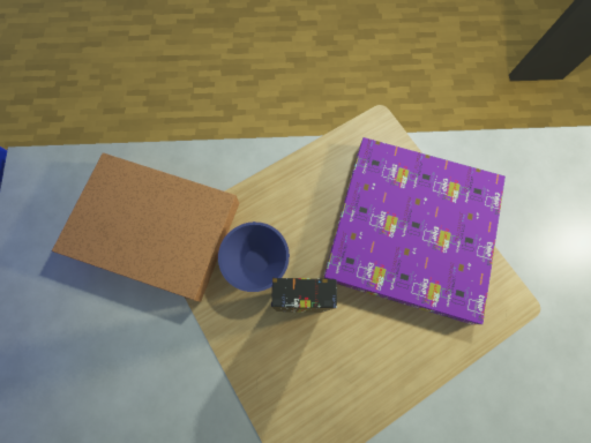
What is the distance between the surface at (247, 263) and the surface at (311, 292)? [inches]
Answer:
~8 inches
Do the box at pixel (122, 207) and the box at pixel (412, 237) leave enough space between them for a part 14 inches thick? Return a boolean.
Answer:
False
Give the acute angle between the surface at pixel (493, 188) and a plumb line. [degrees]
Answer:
~90 degrees
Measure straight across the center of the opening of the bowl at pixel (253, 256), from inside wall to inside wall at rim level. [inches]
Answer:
~4 inches
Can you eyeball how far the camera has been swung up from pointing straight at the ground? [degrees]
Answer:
~16 degrees
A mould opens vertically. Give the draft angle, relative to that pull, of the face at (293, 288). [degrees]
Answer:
~90 degrees
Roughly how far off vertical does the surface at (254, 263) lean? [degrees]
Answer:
~90 degrees
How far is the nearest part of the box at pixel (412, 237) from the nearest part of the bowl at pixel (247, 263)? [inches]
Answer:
~2 inches
